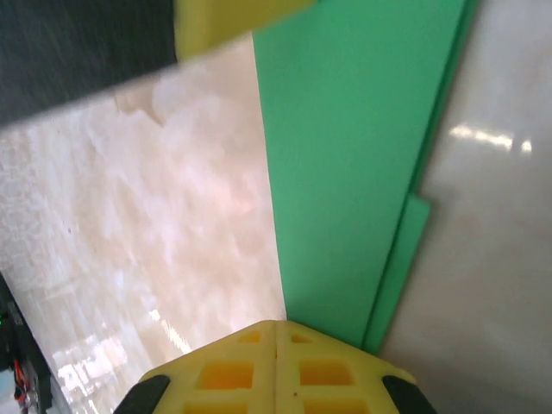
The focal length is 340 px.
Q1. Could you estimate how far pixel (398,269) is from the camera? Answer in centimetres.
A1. approx. 6.7cm

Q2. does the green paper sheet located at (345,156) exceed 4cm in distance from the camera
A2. yes

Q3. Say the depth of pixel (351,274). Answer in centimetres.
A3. approx. 7.4cm

